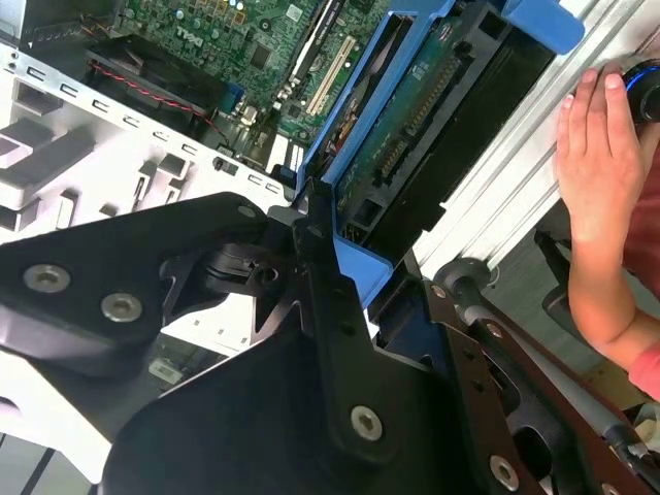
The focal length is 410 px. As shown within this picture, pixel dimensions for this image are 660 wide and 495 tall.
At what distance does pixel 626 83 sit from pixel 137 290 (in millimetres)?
518

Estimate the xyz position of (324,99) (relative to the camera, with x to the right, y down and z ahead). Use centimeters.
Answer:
(-0.5, -15.4, 43.5)

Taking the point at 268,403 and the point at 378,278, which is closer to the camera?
the point at 268,403

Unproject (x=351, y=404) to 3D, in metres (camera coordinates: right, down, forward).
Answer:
(0.004, 0.027, 0.068)

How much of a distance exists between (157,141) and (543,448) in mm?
300

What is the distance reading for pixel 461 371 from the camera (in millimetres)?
89

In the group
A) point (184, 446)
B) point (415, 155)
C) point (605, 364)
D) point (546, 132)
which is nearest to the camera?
point (184, 446)

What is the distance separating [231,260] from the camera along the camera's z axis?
109 millimetres

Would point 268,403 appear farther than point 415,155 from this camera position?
No

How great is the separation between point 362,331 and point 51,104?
1.595ft

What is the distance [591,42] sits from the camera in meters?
0.429

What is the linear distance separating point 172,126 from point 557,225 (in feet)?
2.416

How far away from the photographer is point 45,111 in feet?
1.379

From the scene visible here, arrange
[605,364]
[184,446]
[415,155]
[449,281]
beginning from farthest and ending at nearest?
[605,364] → [449,281] → [415,155] → [184,446]

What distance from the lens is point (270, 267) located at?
115 mm

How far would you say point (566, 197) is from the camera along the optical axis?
0.506 metres

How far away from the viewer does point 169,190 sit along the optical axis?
48.1cm

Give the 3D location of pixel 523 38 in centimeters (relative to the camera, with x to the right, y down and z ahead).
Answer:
(4.9, -5.2, 10.3)

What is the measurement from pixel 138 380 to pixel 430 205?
0.094 metres

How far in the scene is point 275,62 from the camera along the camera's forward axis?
419 millimetres

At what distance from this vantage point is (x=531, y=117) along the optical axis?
0.472m

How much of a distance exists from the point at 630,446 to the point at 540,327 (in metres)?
1.485

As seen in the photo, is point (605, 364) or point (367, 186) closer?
point (367, 186)
